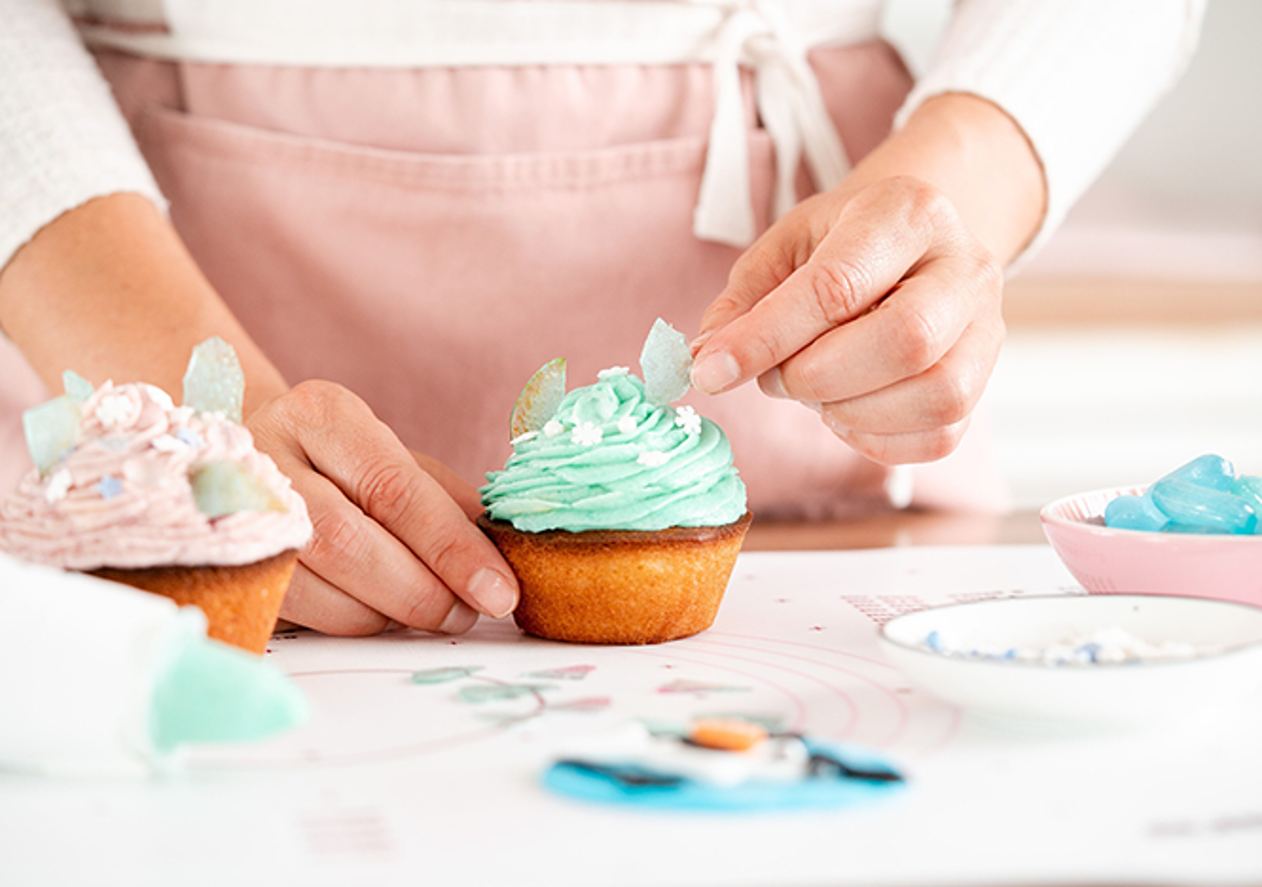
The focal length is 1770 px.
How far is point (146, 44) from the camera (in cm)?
61.2
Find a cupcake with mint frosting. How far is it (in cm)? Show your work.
Pixel: (616, 503)
Endpoints: (612, 643), (658, 321)
Span in pixels = √((658 - 612)² + (643 - 321)²) = 325 px
Physical span ≈ 8.5 cm
Distance from the camera = focal length · physical span / span in pixels = 1770 · 8.5 / 325 = 46.3 cm
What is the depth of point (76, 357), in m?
0.540
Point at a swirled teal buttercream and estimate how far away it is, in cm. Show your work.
Pixel: (618, 467)
Endpoints: (487, 474), (730, 461)
Span in pixels = √((730 - 487)² + (474 - 461)²) = 243 px
Physical span ≈ 6.3 cm
Distance from the camera = focal length · physical span / span in pixels = 1770 · 6.3 / 243 = 45.9 cm
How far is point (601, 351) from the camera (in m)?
0.617
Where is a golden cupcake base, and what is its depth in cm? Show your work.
Pixel: (618, 580)
Endpoints: (518, 580), (730, 577)
Span in pixels = √((730 - 518)² + (580 - 577)²) = 212 px
Physical span ≈ 5.5 cm
Distance from the camera = focal length · physical span / span in pixels = 1770 · 5.5 / 212 = 45.9 cm
